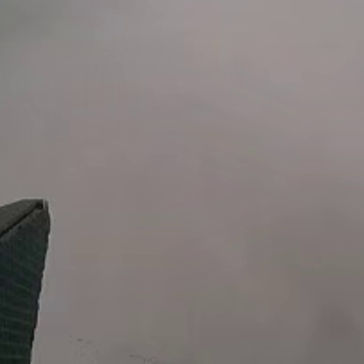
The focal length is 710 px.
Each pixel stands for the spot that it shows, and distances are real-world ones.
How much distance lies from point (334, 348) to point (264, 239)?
23 millimetres

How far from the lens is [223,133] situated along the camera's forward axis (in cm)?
14.0

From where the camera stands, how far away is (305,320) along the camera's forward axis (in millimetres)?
116

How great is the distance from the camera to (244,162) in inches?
5.33

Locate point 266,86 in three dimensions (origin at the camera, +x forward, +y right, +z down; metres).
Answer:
(0.148, 0.018, -0.020)

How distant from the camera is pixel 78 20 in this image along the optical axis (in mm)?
156

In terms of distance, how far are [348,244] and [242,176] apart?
23 millimetres

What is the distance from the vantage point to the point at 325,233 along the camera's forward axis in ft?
0.41

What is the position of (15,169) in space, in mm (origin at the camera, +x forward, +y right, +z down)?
(130, -30, -2)

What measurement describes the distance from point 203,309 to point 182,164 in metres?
0.03

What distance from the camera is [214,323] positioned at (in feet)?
0.38

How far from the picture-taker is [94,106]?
0.465ft

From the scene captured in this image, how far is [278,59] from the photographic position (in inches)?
6.04

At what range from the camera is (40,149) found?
0.13m

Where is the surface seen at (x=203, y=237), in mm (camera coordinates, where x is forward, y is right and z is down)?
(124, 4, 10)

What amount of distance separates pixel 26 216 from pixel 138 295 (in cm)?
2.5

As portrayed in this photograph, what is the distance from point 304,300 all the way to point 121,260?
31mm
